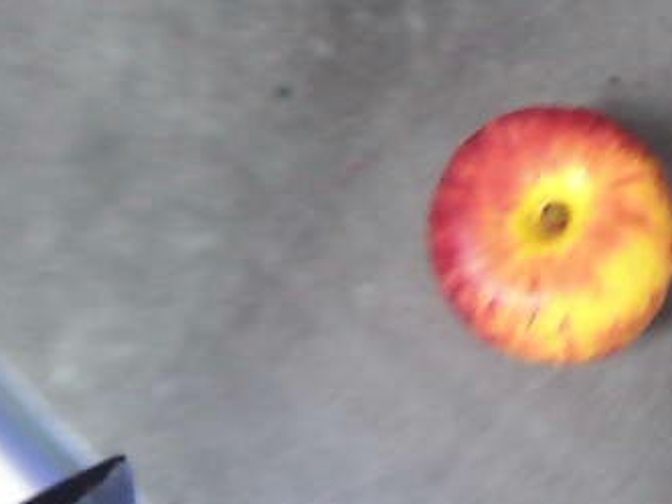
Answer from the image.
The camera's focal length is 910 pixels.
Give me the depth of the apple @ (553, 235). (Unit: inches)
9.3 inches
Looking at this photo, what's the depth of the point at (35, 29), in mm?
396 millimeters
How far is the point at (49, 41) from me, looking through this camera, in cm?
39.2 centimeters
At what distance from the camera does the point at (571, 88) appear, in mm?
303 millimeters
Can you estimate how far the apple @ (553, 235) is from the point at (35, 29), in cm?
25.3 centimeters
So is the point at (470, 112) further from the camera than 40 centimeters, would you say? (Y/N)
N
